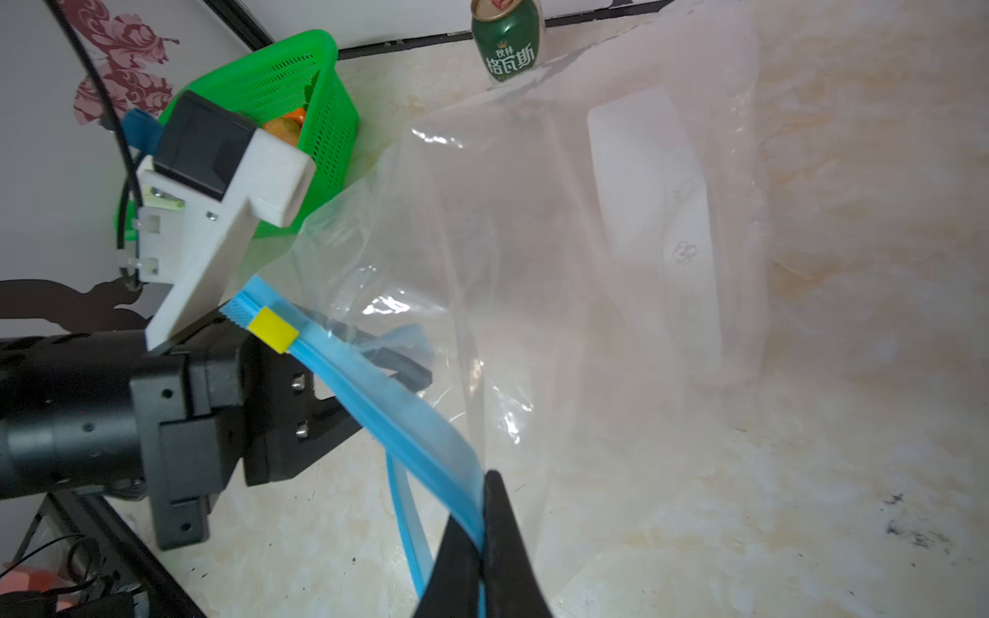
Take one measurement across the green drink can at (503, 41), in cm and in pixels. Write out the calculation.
True size ≈ 6.1 cm
Endpoints: (474, 41), (541, 41)
Apparent size = 541 - 474 = 67 px
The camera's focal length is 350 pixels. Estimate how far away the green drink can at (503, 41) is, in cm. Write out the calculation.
Distance from the camera = focal length × true size / apparent size = 350 × 6.1 / 67 = 31.9 cm
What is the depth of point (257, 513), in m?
0.37
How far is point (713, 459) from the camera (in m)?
0.24
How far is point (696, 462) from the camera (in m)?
0.24
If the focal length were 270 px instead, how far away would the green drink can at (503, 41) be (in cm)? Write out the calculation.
Distance from the camera = focal length × true size / apparent size = 270 × 6.1 / 67 = 24.6 cm
